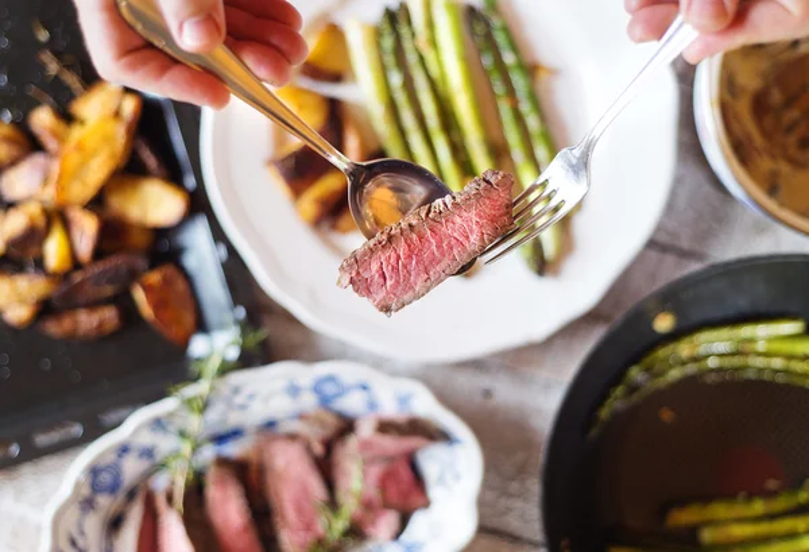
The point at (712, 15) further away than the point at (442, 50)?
No
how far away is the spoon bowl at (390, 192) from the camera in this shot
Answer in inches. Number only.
20.8
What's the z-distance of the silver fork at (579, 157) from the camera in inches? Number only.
20.0
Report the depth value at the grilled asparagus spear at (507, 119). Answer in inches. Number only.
25.7
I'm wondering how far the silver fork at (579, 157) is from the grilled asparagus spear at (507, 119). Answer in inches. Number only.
5.9
